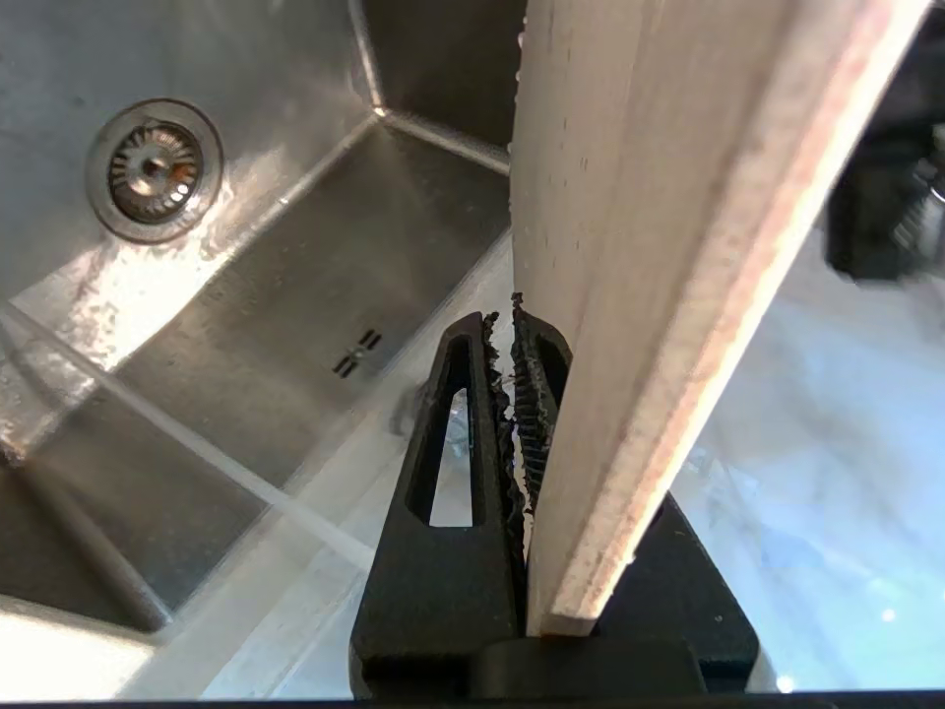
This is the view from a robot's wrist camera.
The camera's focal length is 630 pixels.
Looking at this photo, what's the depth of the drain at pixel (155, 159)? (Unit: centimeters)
49.3cm.
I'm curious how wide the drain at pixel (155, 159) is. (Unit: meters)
0.115m.
